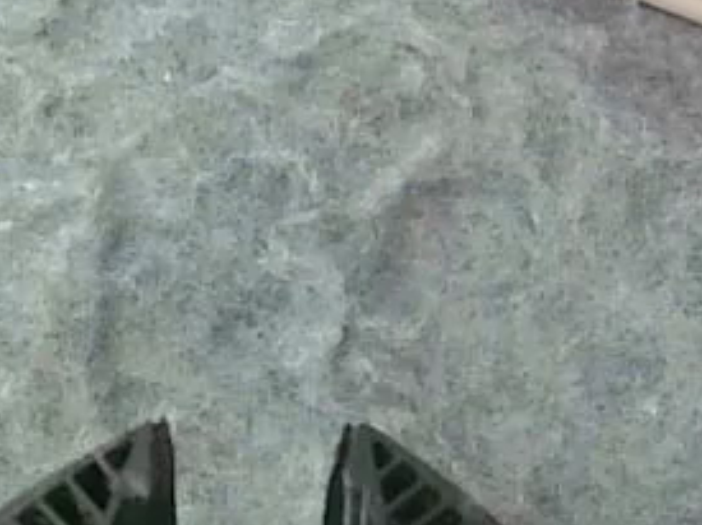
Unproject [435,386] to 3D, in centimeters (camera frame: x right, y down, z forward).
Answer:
(1.5, 2.2, 20.5)

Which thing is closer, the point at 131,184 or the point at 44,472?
the point at 44,472

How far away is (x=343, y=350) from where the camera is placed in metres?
0.207

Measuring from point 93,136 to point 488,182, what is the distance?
77 millimetres

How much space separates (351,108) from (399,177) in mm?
18

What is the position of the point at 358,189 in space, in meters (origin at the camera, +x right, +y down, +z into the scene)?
(0.001, -0.014, 0.219)

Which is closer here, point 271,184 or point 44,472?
point 44,472

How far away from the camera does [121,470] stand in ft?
0.407

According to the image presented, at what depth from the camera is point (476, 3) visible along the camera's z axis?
0.773 ft

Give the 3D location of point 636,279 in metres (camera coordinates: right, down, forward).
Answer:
(0.052, 0.003, 0.214)

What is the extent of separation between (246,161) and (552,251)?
0.060m

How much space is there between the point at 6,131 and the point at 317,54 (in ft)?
0.208

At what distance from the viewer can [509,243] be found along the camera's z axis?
216 millimetres

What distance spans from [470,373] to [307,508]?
38 mm

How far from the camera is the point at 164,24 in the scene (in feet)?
0.761

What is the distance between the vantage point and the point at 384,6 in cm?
23.5

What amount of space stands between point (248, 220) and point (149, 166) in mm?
23

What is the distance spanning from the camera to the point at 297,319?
20.9 cm

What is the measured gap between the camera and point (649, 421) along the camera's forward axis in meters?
0.205

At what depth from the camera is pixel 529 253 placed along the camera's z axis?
21.5 cm
